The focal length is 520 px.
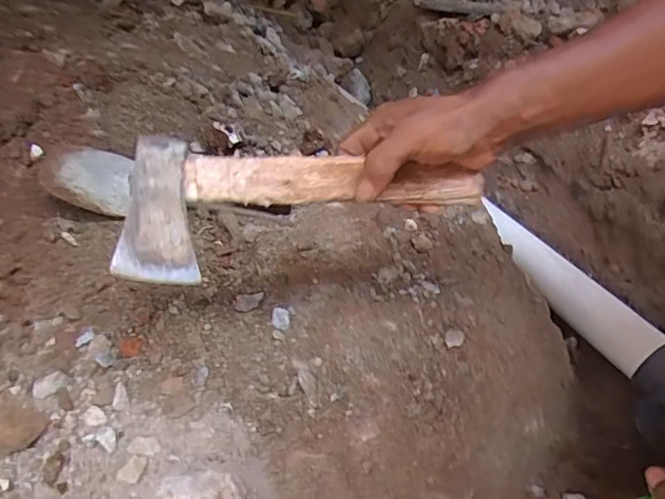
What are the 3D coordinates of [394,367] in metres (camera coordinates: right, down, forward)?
(0.068, 0.129, 0.573)

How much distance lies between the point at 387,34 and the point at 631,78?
127.3 cm

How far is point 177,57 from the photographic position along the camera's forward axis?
2.513 feet

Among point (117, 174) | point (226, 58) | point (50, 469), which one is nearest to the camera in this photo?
point (50, 469)

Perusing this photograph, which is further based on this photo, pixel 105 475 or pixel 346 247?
pixel 346 247

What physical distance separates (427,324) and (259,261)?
0.21 m

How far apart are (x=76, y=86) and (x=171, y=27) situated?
321mm

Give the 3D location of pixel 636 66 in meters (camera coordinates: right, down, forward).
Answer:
(0.210, -0.126, 0.362)

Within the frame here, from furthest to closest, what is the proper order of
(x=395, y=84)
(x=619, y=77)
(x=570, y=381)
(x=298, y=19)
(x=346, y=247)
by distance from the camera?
1. (x=298, y=19)
2. (x=395, y=84)
3. (x=570, y=381)
4. (x=346, y=247)
5. (x=619, y=77)

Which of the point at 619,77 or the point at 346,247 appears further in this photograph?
the point at 346,247

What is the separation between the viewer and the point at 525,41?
121.0 cm

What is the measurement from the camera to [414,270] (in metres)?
0.66

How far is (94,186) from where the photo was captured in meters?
0.54

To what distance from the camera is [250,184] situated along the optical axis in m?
0.38

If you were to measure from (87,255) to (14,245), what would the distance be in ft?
0.25

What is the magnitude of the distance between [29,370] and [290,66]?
0.69 m

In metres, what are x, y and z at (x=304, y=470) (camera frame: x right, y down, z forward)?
(-0.026, 0.200, 0.473)

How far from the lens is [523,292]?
70.7cm

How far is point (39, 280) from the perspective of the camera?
514 mm

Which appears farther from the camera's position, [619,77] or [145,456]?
[145,456]

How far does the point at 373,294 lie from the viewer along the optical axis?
612mm

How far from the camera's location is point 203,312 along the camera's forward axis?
1.737 feet

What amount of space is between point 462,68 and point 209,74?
720mm
